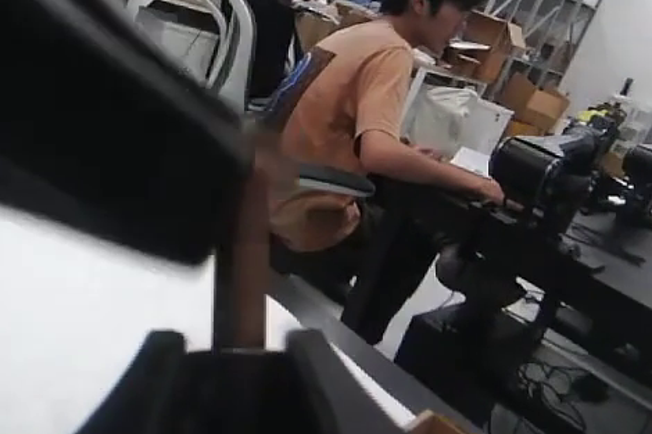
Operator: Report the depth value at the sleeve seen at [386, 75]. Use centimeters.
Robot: Roughly 150.0 centimeters
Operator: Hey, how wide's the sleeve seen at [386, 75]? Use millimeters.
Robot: Roughly 111 millimeters
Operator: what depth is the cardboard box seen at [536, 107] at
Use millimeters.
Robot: Roughly 5621 millimeters
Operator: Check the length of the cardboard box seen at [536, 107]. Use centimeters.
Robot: Roughly 56.3 centimeters
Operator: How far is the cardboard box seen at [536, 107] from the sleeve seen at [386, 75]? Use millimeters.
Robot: Roughly 4666 millimeters
